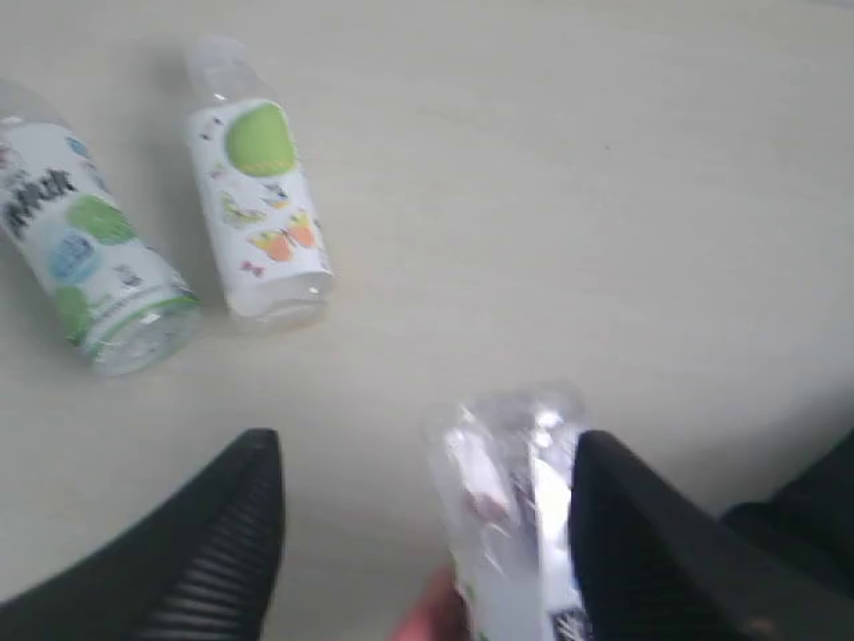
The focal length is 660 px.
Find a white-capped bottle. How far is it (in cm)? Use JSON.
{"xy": [274, 267], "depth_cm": 36.7}
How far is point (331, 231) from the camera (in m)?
0.44
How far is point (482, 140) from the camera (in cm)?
45.6
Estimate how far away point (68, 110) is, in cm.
45.2
